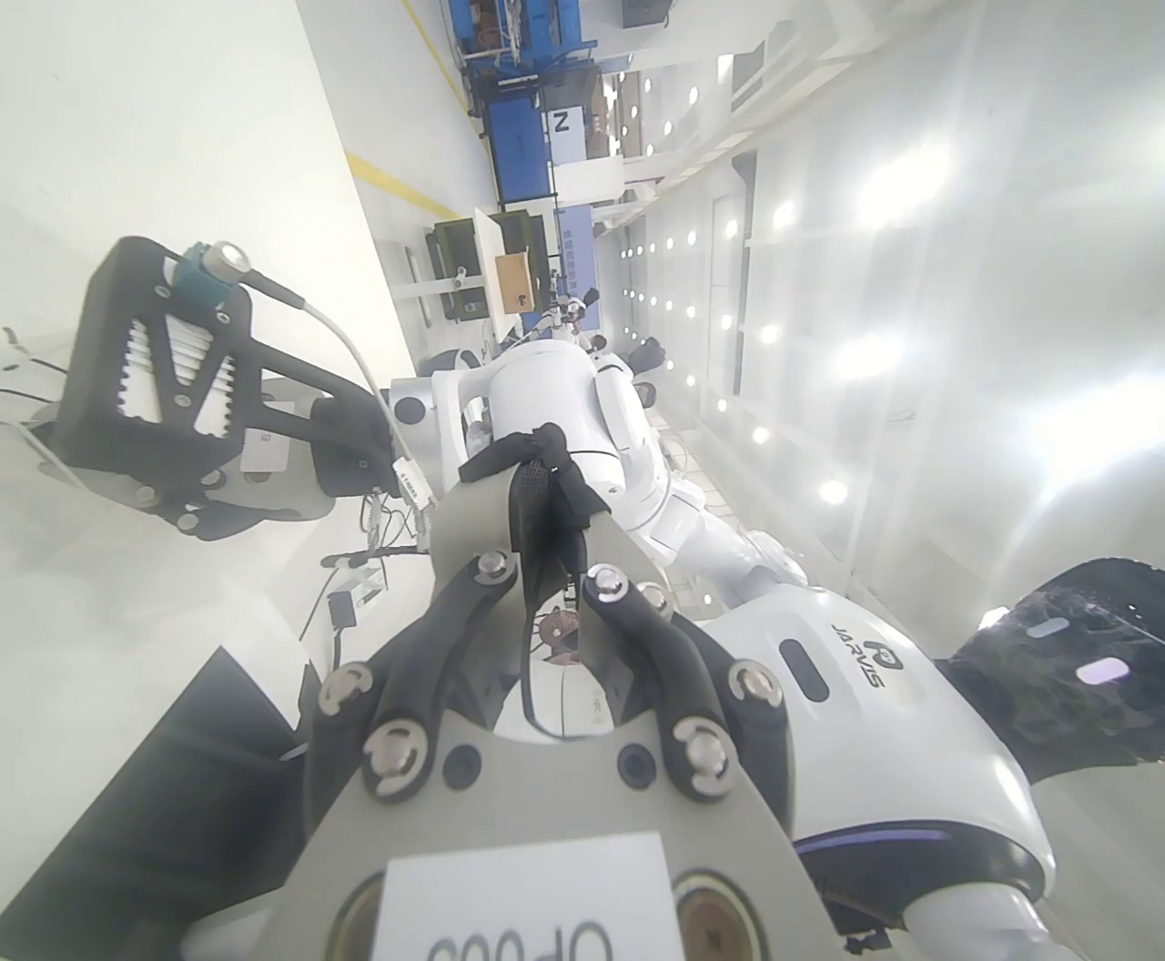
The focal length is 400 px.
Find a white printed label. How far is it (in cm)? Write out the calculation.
Pixel: (592, 899)
Opposite edges: (382, 896), (672, 896)
Size in the image = 672 - 382 = 290 px
True size ≈ 3.3 cm
Distance = focal length · true size / size in the image = 400 · 3.3 / 290 = 4.6 cm
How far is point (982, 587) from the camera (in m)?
3.457
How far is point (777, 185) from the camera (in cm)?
484.4
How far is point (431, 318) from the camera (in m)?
2.896
